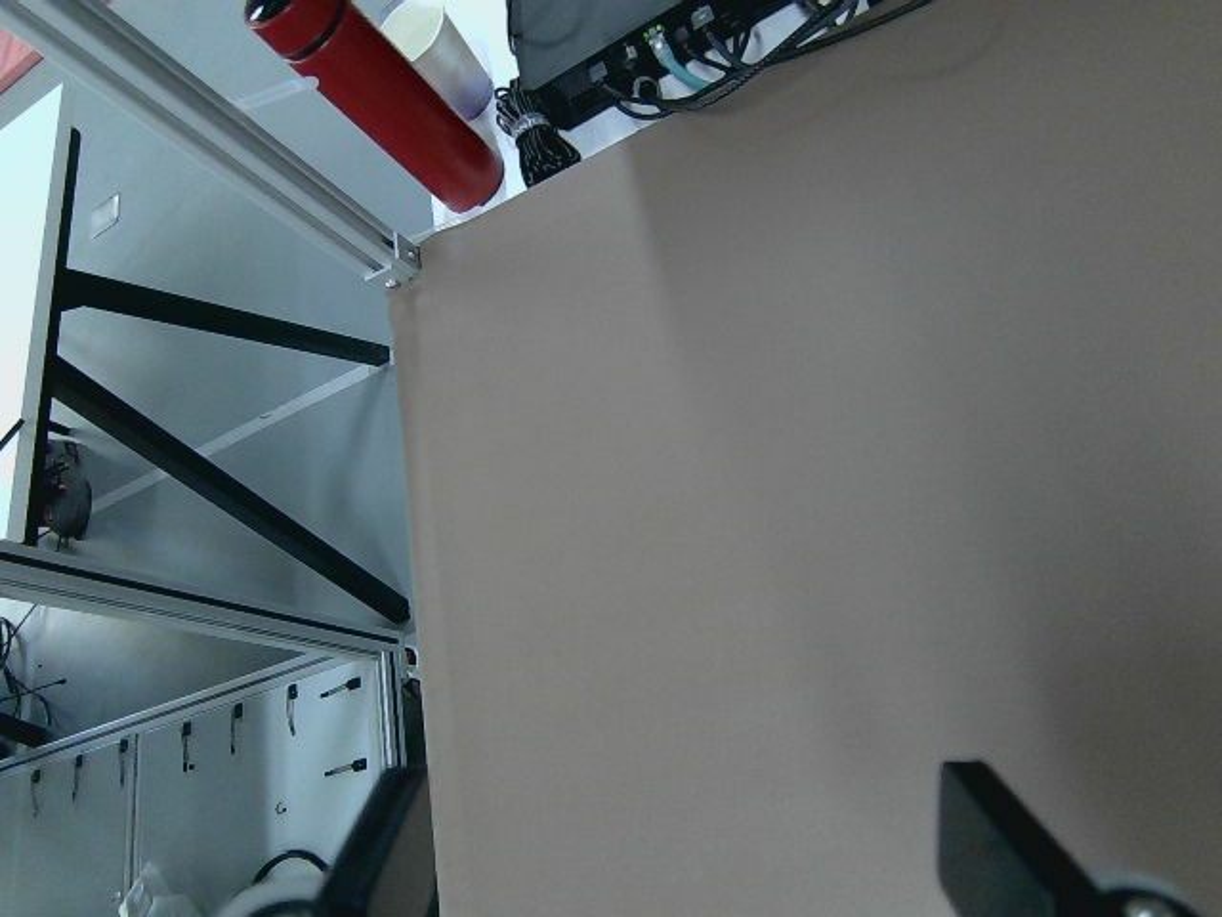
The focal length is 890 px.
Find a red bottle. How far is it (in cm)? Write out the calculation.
Position in the image: (329, 42)
Edge pixels: (351, 118), (405, 61)
Apparent span = √((405 - 351)² + (118 - 61)²) = 79 px
Real span ≈ 5.7 cm
Distance = focal length · real span / apparent span = 890 · 5.7 / 79 = 64.2 cm
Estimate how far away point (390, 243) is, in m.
0.641
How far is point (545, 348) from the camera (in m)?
0.602
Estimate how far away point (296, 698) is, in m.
1.626
